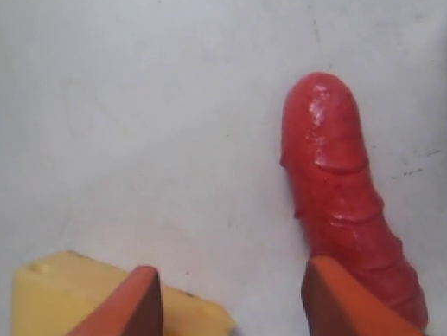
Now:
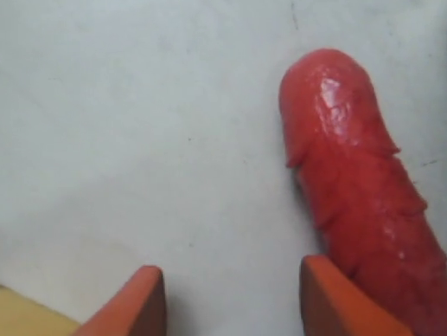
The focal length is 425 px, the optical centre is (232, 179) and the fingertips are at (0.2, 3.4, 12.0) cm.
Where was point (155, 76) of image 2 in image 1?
[198, 83]
